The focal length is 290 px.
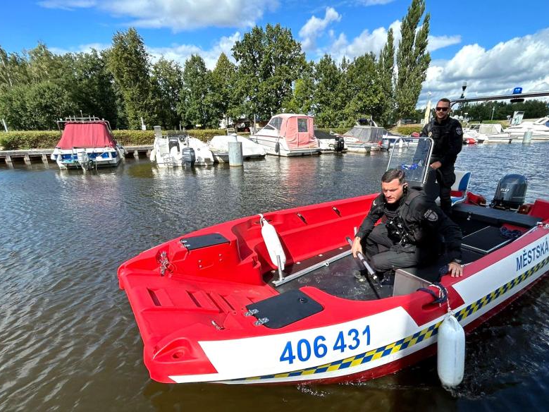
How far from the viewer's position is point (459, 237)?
2.77m

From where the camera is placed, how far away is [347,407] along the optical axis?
7.90 feet

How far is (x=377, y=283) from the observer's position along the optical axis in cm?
365

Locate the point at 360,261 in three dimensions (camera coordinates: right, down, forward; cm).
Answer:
(100, 64, 334)

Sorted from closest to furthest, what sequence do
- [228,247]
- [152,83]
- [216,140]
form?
[228,247]
[216,140]
[152,83]

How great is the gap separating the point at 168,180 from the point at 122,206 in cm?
468

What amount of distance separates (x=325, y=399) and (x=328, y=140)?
23.8 metres

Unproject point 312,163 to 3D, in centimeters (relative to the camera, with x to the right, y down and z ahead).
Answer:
(255, -279, 1914)

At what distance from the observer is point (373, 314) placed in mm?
2236

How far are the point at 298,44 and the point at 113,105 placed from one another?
22.8 m

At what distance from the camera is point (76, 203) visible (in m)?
9.80

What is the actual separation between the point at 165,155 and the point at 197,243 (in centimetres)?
1591

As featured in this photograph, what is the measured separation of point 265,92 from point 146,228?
95.9 feet

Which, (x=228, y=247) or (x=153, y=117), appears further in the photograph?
(x=153, y=117)

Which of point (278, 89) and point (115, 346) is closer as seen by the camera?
point (115, 346)

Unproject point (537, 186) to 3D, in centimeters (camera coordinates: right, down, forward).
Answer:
(1031, -76, 1092)

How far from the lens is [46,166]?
19.6 meters

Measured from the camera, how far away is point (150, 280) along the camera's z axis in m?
2.99

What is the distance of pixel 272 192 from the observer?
10851 millimetres

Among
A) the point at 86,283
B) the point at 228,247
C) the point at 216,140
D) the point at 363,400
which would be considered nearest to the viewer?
the point at 363,400

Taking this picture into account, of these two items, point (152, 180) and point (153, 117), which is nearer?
point (152, 180)

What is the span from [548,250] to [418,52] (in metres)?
44.7

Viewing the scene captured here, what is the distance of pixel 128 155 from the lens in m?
24.3
